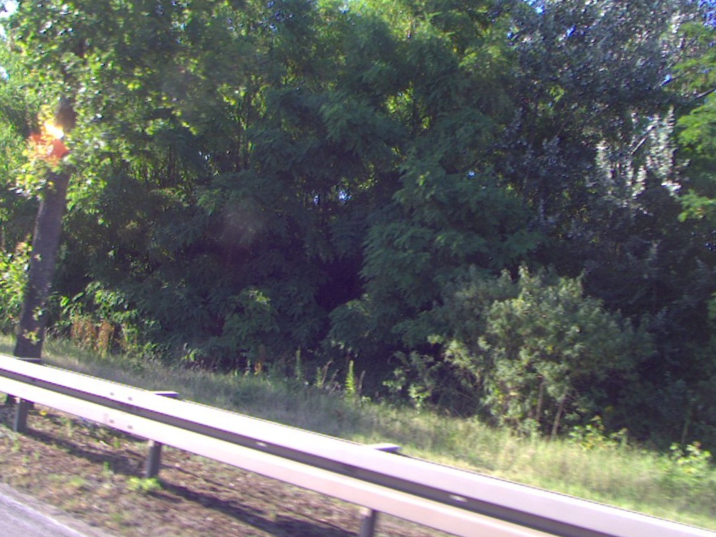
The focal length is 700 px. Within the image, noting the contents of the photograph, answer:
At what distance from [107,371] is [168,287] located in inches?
171

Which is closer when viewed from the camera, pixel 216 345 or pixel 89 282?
pixel 216 345

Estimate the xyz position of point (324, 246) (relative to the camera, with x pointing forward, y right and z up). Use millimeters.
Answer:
(15541, -754, 463)

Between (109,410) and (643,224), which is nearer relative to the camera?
(109,410)

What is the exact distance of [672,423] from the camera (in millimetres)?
12307

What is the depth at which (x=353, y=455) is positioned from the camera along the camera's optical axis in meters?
7.58

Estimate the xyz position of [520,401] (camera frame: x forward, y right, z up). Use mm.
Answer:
(10636, 2454, -1953)

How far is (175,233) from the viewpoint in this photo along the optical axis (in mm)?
15104

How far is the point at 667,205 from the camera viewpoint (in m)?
13.3

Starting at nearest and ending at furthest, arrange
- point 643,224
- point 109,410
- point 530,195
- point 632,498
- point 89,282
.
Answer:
point 109,410, point 632,498, point 643,224, point 530,195, point 89,282

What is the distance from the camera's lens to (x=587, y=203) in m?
14.0

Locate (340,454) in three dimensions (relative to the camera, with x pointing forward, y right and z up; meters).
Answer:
(7.58, -0.19, -1.96)

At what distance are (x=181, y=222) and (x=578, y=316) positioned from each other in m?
8.82

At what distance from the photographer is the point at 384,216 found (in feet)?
46.8

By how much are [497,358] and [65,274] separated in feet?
43.9

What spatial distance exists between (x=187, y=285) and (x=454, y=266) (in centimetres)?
721

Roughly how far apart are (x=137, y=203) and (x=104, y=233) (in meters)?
1.94

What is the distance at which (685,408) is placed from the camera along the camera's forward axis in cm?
1251

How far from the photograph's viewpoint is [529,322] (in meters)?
10.8

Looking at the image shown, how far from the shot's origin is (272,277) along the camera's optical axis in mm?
18791

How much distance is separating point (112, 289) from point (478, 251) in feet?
29.5

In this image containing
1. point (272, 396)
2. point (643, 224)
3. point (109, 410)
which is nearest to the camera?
point (109, 410)
